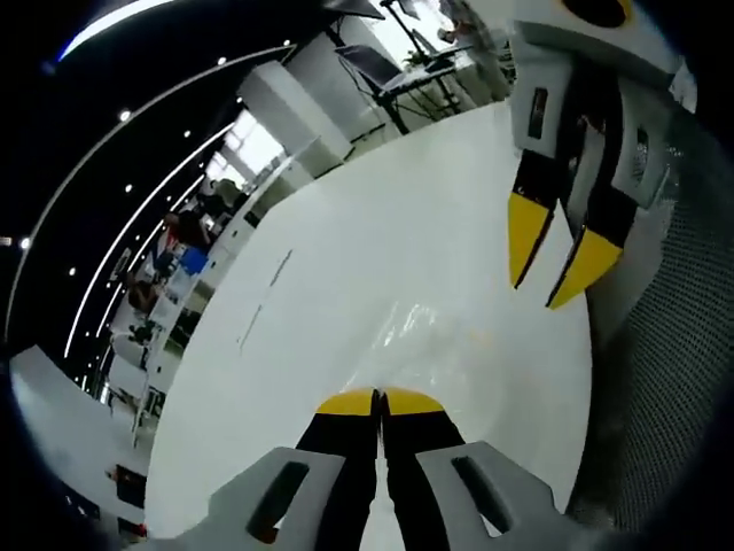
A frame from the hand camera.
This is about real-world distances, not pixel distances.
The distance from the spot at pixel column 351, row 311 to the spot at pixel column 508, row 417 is 29.1cm.
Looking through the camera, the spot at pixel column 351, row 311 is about 40.0cm away.
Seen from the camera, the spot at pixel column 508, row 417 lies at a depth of 16.2cm.
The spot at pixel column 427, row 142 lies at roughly 56.3cm from the camera.
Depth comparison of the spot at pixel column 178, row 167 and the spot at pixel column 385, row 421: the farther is the spot at pixel column 178, row 167.
